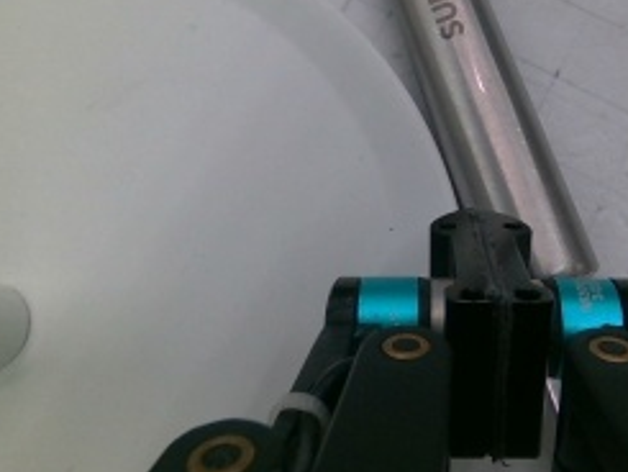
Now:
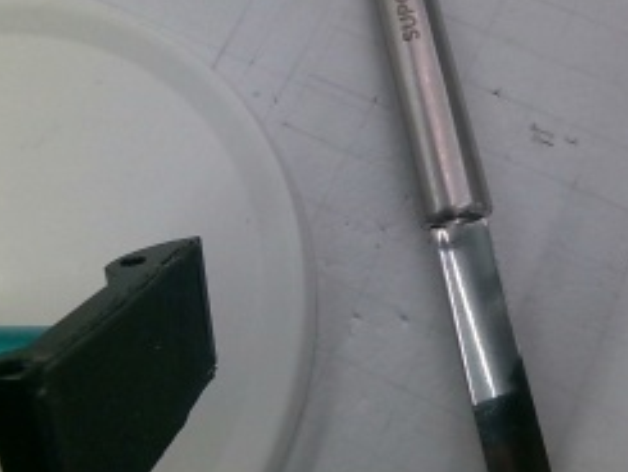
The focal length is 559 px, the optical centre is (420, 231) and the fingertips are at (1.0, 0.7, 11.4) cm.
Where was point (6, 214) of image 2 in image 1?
[68, 196]
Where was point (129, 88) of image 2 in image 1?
[232, 34]
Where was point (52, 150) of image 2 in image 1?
[130, 113]
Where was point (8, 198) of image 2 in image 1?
[72, 176]
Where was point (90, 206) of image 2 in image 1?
[179, 191]
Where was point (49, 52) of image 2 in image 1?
out of view
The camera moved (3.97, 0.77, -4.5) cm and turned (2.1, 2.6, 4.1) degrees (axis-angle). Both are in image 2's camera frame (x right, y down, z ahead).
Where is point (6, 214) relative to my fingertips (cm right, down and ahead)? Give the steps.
Same point in image 1: (68, 196)
Lens distortion: small
Corrected for the turn = (68, 196) rotated by (-2.1, -2.6, -4.1) degrees = (31, 243)
Parallax in y = 243 - 214 = 29 px
Pixels from centre = 243 - 231 = 12 px
Depth = (focal length * move down - pixels from centre * move ahead) / parallax = (559 * 0.77 - 12 * (-4.5)) / 29 = (430.43 - (-54)) / 29 = 484.43 / 29 = 16.7 cm
Right of the camera = (x - centre x) * depth / focal length = (6 - 420) * 16.7 / 559 = -12.4 cm
Down from the camera = (y - centre y) * depth / focal length = (214 - 231) * 16.7 / 559 = -0.5 cm
Offset = (right, down, depth) - fingertips = (-12.4, -0.5, 16.7) - (1.0, 0.7, 11.4) = (-13.4, -1.2, 5.3) cm
Would closing now pinch that exact spot? no
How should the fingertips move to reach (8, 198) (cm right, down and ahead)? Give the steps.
Same point in image 1: (72, 176)
Lens distortion: small, but the point shifts too little to triangulate reliably
Depth by eye ≈ 16.6 cm
Right of the camera ≈ -12.4 cm
Down from the camera ≈ -1.0 cm
Offset = (right, down, depth) - fingertips = (-12.4, -1.0, 16.6) - (1.0, 0.7, 11.4) = (-13.4, -1.7, 5.2) cm
Would closing now pinch that exact spot? no
